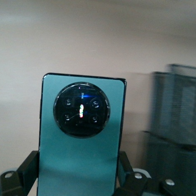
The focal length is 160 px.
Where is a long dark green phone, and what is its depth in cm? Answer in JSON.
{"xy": [81, 136], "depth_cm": 13.4}
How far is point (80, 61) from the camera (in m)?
0.341
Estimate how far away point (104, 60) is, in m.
0.345
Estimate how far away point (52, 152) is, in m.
0.139
